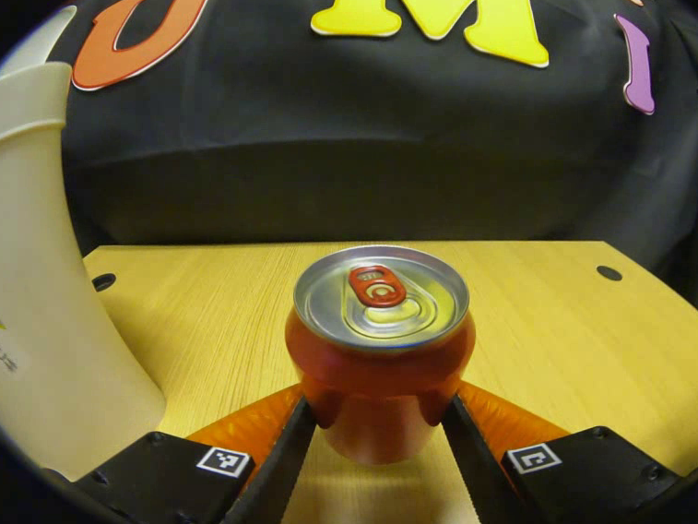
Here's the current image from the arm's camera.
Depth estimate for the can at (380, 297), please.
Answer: 8.7cm.
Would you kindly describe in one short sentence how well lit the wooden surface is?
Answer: The wooden surface is brightly lit with a warm, yellowish tone.
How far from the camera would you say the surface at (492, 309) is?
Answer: 29.0cm.
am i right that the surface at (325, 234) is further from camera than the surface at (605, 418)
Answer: Yes.
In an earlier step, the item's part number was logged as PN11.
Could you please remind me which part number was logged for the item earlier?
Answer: PN11
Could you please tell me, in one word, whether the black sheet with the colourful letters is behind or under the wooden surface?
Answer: Behind
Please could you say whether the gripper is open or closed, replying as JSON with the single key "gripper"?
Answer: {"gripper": "open"}
